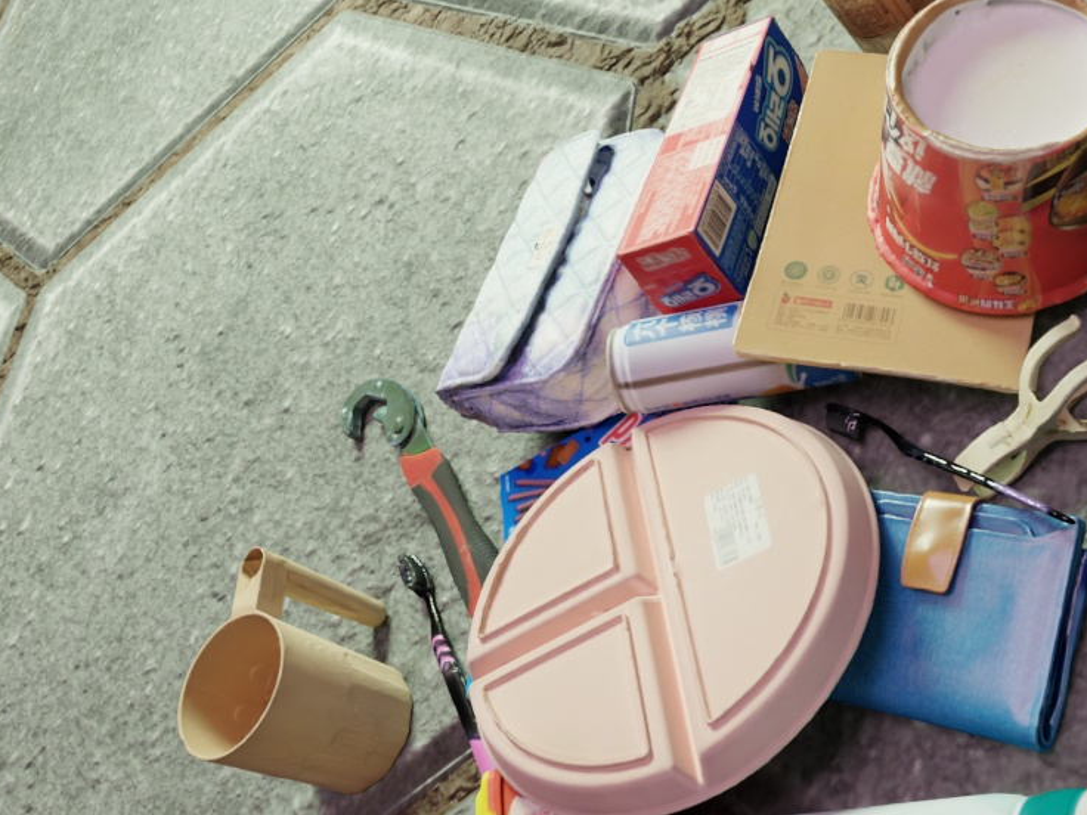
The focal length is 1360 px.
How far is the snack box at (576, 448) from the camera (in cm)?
78.1
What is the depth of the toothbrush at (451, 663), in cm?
79.8
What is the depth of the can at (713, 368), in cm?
73.4
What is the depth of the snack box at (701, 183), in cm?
80.1
